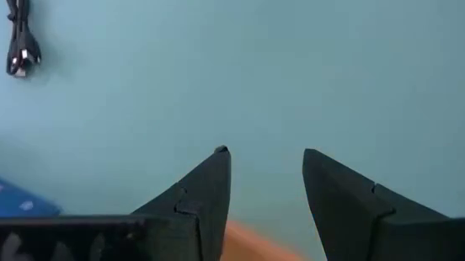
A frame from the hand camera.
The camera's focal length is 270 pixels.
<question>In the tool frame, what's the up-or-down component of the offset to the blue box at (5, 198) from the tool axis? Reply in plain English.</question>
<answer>11 centimeters down relative to the gripper axis.</answer>
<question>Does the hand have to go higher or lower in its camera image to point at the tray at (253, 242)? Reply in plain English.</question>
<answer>Down, in the image.</answer>
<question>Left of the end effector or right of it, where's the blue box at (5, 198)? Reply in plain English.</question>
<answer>The answer is left.</answer>
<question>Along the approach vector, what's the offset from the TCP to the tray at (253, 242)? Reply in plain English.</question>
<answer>I'd say 12 centimeters.</answer>
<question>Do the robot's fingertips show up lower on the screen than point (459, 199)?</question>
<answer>No.</answer>
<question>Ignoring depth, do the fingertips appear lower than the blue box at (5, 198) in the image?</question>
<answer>No.</answer>
